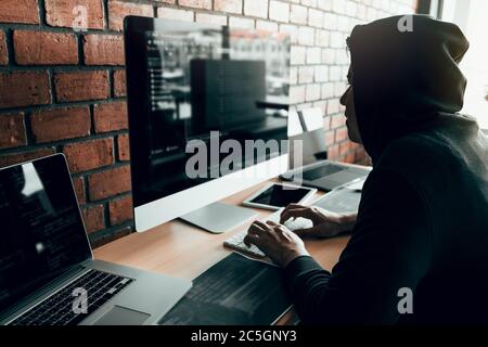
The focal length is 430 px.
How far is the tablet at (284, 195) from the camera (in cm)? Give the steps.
Edges: (246, 206), (310, 187)
Real span ≈ 24.0 cm
Span in pixels = √((310 - 246)² + (206 - 187)²) = 67 px
Distance = focal length × real span / span in pixels = 430 × 24.0 / 67 = 154.0 cm
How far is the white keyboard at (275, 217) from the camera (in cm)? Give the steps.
Edges: (223, 244), (311, 222)
Real span ≈ 24.9 cm
Span in pixels = √((311 - 223)² + (244 - 222)²) = 91 px
Distance = focal length × real span / span in pixels = 430 × 24.9 / 91 = 117.7 cm
